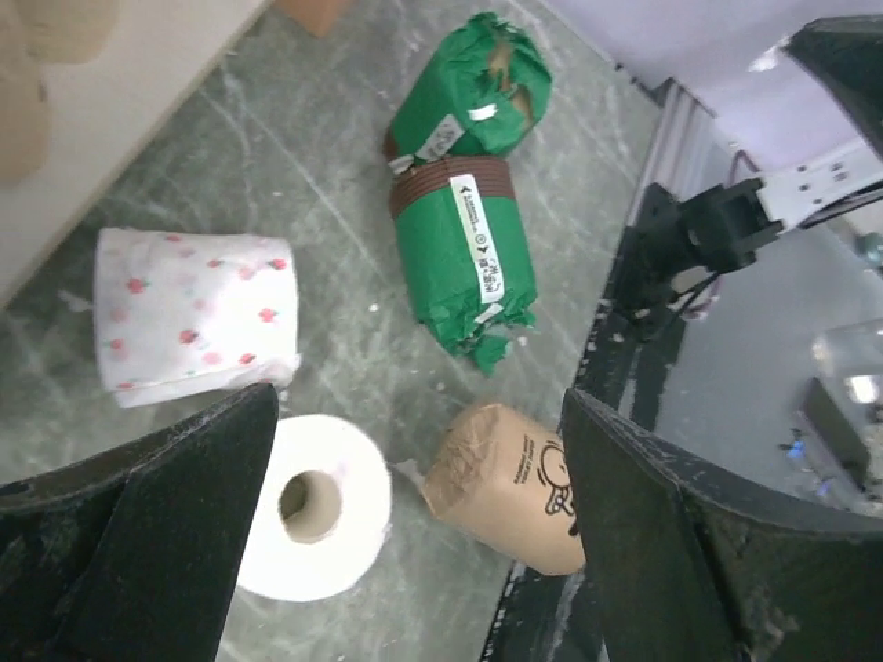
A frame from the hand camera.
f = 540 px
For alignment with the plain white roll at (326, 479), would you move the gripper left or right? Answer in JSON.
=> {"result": "left"}
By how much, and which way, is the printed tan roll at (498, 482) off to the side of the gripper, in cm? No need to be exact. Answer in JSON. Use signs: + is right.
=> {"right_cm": 4}
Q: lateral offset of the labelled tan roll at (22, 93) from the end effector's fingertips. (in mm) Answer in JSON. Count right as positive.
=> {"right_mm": -231}
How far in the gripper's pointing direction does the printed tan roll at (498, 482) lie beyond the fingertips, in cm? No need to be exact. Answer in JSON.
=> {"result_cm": 9}
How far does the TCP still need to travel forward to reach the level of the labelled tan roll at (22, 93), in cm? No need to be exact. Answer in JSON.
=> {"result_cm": 20}
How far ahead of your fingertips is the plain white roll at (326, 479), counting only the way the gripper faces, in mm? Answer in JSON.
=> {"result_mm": 63}
